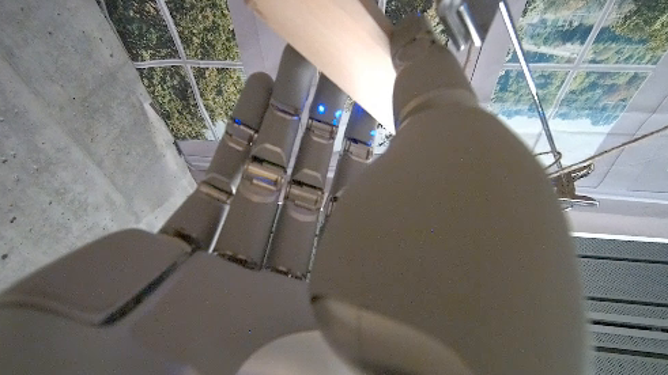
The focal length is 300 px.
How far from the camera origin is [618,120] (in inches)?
23.37

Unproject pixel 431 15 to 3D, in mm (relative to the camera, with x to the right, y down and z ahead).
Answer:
(160, -260, 515)

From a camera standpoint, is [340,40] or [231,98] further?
[231,98]

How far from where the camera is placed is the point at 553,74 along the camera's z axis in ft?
1.822

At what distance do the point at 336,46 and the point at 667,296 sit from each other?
6.131 ft

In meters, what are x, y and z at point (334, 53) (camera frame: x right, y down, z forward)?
(0.000, -0.045, 0.112)

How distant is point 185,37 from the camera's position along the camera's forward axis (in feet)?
1.945

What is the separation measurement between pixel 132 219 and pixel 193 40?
45.2cm

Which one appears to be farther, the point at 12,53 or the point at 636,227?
the point at 636,227

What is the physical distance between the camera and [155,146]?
831mm

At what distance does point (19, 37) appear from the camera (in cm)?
49.7

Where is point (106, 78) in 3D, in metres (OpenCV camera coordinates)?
(-0.510, -0.226, 0.667)

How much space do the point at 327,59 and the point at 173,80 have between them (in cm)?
67.4

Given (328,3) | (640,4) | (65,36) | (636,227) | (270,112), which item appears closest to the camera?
(328,3)

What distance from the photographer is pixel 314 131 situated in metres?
0.128

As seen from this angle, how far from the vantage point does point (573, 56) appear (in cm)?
53.2

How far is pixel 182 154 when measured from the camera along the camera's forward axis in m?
0.833

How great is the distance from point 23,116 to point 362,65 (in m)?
0.674

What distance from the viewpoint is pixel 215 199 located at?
104 millimetres

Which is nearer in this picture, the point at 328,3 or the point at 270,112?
the point at 328,3

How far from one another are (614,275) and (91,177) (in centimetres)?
193.6

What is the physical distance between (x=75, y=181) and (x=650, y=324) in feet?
6.497

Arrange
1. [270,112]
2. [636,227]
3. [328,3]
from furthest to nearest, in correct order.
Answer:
1. [636,227]
2. [270,112]
3. [328,3]
